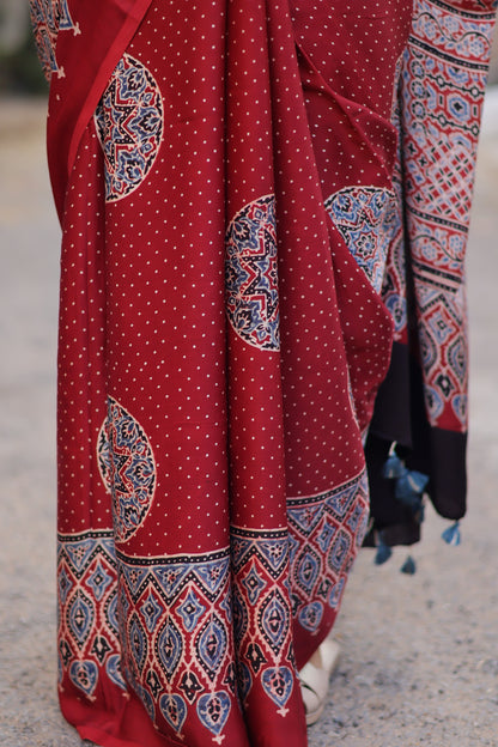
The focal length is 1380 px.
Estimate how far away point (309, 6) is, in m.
1.54
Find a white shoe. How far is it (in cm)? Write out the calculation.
Location: (319, 679)
Endpoints: (307, 724), (328, 638)
Apparent size = √((328 − 307)² + (724 − 638)²) = 89 px
True size ≈ 11.5 cm
Depth = focal length × true size ÷ apparent size = 1380 × 11.5 ÷ 89 = 178.3 cm
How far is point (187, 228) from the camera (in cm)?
153.8
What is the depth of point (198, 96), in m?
1.51
